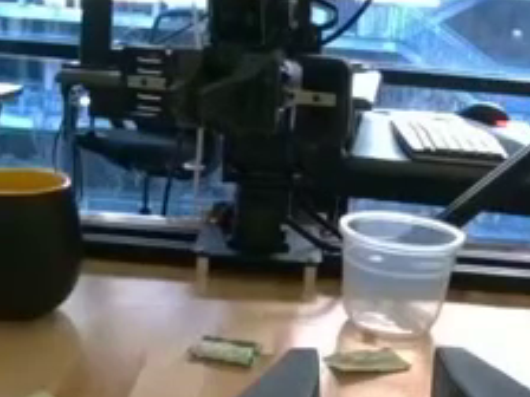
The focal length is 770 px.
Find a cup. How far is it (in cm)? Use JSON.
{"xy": [13, 211], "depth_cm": 57.0}
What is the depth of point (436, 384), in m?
0.10
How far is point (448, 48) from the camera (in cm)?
333.4
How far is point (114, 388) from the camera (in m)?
0.52
